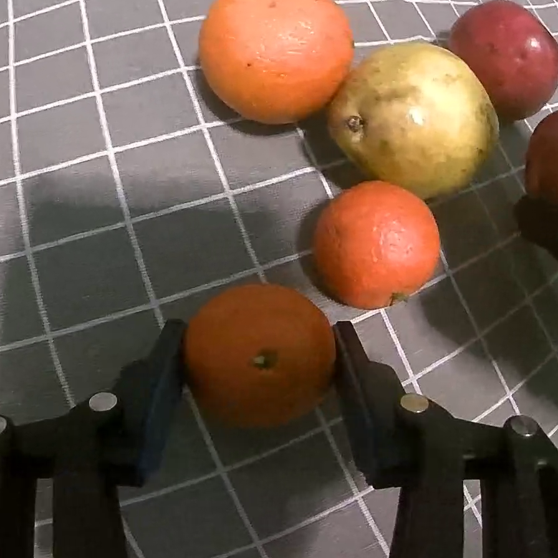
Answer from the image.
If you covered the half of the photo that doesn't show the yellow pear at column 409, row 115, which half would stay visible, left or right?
right
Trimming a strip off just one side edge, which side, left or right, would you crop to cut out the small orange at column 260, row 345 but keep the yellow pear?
left
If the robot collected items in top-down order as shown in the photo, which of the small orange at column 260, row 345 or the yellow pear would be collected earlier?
the yellow pear
